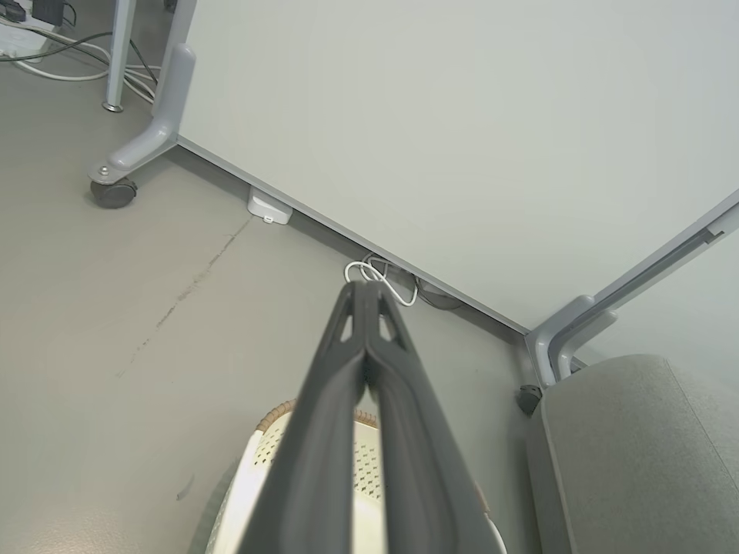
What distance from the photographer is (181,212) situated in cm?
70.2

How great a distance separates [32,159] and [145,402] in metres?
0.47

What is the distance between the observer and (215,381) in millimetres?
534

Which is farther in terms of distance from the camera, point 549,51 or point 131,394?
point 549,51

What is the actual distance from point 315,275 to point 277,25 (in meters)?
0.44

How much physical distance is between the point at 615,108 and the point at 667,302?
0.48 metres

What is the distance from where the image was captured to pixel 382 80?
61.0 centimetres

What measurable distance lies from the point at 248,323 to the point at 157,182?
1.134 feet

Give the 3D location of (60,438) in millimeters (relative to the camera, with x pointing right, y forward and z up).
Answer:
(-334, 403, -175)

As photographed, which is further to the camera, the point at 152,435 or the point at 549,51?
the point at 549,51

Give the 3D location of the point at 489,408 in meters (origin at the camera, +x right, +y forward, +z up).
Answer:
(0.253, 0.790, -0.275)

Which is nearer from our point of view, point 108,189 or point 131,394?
point 131,394

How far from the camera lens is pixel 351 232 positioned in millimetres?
810

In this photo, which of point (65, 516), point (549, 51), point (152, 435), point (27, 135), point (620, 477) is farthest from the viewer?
point (27, 135)

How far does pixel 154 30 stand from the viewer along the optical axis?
1.12 m

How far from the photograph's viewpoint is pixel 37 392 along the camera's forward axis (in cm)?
41.9

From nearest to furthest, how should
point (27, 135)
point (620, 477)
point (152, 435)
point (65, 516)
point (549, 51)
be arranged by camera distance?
point (65, 516) → point (152, 435) → point (620, 477) → point (549, 51) → point (27, 135)

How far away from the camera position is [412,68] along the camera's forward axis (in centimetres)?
59.3

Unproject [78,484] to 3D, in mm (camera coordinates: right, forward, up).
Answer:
(-302, 388, -216)

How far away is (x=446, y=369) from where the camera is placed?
79.9 cm

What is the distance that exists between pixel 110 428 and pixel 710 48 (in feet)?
3.15

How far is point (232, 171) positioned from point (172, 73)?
0.19m

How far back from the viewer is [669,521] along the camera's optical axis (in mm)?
422
